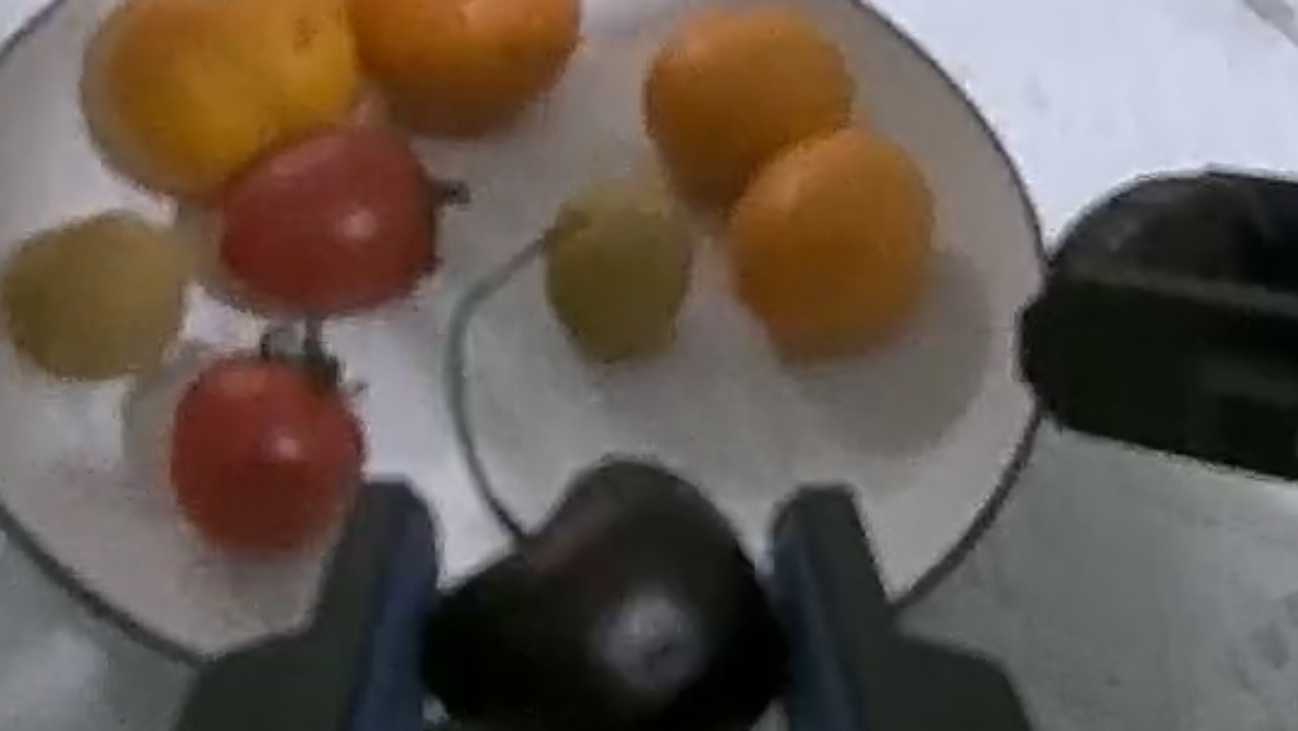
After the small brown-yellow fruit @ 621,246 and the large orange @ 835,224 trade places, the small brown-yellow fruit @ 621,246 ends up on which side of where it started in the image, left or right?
right
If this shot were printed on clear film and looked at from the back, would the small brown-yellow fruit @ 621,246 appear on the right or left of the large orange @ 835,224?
right
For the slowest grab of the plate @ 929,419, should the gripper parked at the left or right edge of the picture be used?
left
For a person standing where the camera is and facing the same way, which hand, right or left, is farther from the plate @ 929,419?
left
